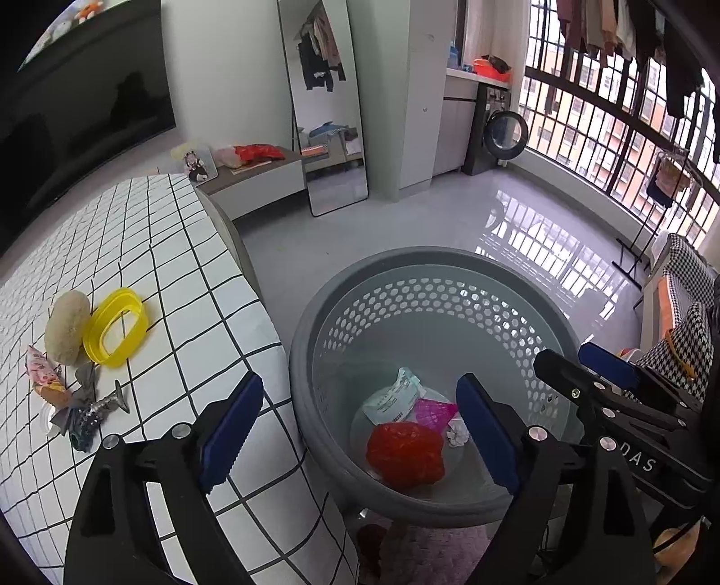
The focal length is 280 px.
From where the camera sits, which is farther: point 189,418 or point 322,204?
point 322,204

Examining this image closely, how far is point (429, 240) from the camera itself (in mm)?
1430

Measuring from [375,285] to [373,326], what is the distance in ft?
0.205

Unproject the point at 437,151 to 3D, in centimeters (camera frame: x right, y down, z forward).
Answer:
(54.1, -105.8, 169.8)

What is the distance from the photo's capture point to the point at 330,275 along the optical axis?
48.75 inches

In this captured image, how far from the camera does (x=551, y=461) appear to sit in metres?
0.055

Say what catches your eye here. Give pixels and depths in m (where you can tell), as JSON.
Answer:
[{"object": "grey perforated basket", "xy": [311, 351], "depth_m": 0.206}, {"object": "yellow oval ring", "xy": [116, 332]}, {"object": "red plastic bag", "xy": [405, 455], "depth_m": 0.303}, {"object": "houndstooth chair", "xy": [684, 324]}, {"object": "checked bedspread", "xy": [179, 288], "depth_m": 0.207}, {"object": "pale wrapper", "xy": [391, 398], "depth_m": 0.394}]

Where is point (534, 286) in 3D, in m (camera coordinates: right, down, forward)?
(0.183, -0.016, 0.249)

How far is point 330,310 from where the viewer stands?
243mm

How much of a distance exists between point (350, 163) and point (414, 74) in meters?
0.673

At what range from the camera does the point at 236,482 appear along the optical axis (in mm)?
116

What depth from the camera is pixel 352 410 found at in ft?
1.204

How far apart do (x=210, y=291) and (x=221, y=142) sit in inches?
54.04

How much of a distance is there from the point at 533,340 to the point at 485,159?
235.4cm

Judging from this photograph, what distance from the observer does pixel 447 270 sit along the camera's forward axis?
29.7cm

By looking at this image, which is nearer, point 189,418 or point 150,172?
point 189,418

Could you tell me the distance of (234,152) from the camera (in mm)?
1139

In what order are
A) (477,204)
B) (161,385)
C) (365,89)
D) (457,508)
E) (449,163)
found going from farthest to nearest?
(449,163)
(477,204)
(365,89)
(161,385)
(457,508)
